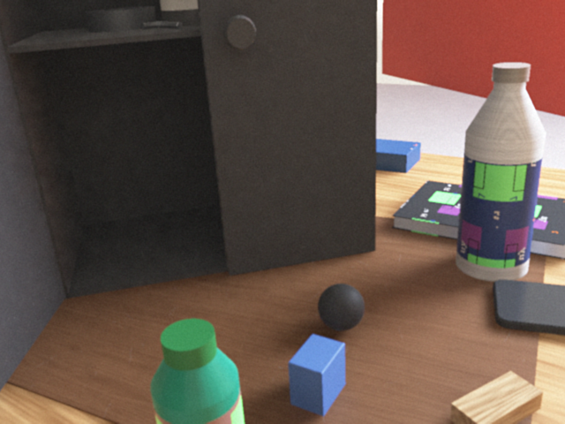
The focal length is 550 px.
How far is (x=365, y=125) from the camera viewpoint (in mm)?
537

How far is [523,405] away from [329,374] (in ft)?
0.419

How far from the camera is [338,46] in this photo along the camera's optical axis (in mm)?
501

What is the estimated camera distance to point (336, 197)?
22.00 inches

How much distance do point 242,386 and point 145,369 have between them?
84 millimetres

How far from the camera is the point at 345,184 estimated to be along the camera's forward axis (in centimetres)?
55.6

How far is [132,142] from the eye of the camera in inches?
26.67

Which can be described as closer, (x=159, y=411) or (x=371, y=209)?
(x=159, y=411)

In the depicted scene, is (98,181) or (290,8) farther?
(98,181)

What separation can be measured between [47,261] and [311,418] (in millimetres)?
288

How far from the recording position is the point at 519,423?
14.37 inches

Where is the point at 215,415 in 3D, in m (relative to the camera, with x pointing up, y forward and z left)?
(-0.111, 0.298, 0.036)

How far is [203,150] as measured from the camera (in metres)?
0.703

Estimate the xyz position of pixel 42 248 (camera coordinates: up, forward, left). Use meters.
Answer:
(-0.034, 0.498, 0.220)

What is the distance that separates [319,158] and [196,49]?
23.1cm

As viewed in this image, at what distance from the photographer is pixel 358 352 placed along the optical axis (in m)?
0.442

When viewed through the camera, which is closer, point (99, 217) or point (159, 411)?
point (159, 411)
